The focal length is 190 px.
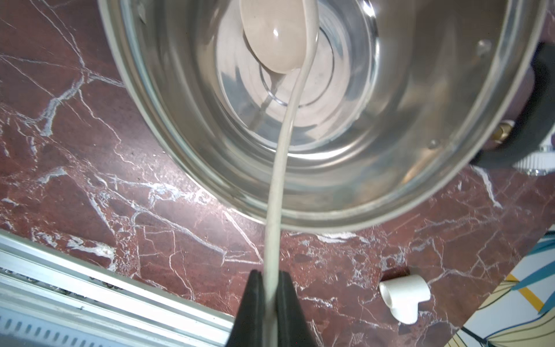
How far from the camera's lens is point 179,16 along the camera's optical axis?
0.493 ft

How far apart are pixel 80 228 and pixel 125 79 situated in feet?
0.77

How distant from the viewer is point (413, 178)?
0.517ft

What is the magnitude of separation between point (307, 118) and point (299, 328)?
0.21 metres

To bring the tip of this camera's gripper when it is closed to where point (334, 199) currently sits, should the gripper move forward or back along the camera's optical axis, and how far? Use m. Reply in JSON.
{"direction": "forward", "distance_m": 0.071}

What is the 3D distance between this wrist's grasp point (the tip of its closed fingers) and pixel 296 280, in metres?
0.23

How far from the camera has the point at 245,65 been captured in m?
0.22

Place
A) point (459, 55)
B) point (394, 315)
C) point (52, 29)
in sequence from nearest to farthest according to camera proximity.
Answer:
point (459, 55), point (52, 29), point (394, 315)

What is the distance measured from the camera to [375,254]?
0.31m

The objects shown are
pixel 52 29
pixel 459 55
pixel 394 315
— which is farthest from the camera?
pixel 394 315

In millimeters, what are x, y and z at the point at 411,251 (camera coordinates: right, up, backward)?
(227, -123, -318)

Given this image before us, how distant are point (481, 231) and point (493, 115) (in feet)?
0.99

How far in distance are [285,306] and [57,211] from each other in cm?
30.1

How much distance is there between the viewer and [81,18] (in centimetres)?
18.7

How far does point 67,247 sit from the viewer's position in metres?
0.24

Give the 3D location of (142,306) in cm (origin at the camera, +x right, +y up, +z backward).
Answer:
(-18.3, -17.7, -27.2)

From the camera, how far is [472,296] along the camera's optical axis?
367 mm

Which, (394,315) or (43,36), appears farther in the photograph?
(394,315)

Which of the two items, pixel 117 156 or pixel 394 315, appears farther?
pixel 394 315

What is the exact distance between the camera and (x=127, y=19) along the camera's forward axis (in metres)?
0.10

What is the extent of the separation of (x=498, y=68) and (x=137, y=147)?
13.00 inches

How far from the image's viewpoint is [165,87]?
5.09 inches

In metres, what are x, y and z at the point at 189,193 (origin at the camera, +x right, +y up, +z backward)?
(-0.104, -0.026, -0.244)

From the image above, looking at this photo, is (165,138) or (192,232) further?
(192,232)

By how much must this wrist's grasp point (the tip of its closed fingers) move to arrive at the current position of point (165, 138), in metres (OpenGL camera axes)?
(-0.064, 0.068, -0.020)

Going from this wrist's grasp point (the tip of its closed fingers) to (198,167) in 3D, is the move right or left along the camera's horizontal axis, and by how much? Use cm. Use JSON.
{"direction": "left", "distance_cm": 4.9}

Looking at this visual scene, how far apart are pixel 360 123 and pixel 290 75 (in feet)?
0.33
